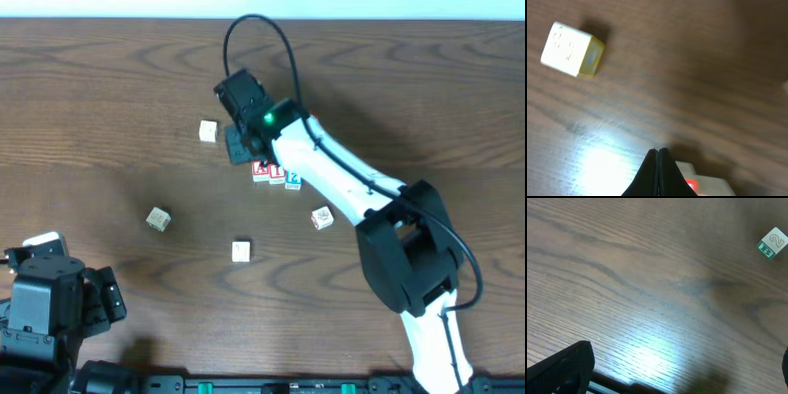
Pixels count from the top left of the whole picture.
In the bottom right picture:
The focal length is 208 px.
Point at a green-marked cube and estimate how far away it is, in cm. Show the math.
Pixel: (774, 243)
Opposite edges: (765, 235), (780, 250)
Apparent span = sqrt((780 - 765)^2 + (250 - 235)^2) = 21 px
Physical span: about 3.1 cm
Depth = focal length * physical span / apparent span = 208 * 3.1 / 21 = 30.7 cm
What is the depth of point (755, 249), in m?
0.326
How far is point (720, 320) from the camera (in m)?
0.310
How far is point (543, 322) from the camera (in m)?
0.326
